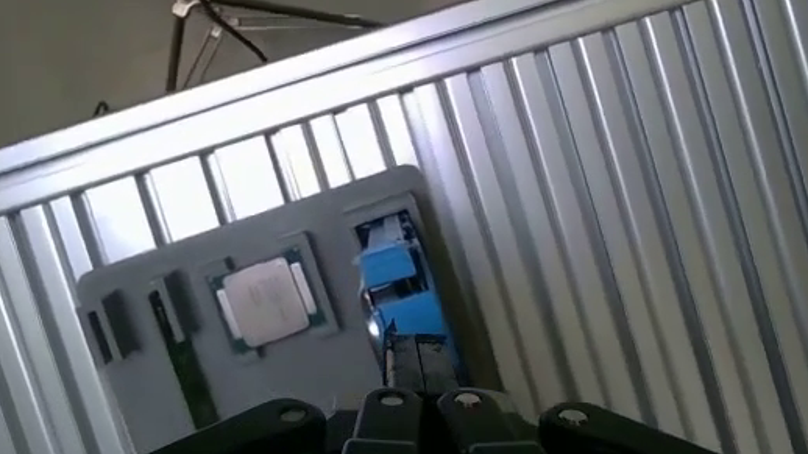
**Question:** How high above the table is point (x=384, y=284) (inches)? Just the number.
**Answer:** 5.4

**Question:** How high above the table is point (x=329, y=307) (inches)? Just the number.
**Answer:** 0.6

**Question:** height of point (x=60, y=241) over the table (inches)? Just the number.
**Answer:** 0.0

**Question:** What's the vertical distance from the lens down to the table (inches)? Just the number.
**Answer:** 13.8

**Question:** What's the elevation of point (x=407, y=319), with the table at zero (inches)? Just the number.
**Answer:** 6.1

